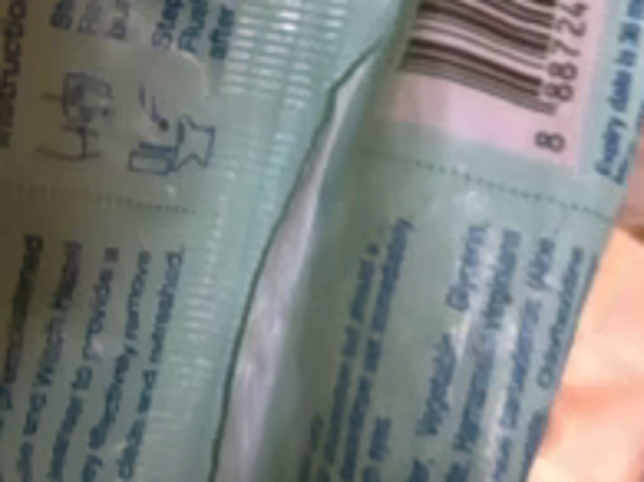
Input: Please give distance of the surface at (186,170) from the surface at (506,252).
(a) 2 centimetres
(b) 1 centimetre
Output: a
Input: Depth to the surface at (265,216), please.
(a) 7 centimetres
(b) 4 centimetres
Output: a
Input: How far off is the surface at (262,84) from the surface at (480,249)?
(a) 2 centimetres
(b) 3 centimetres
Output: a
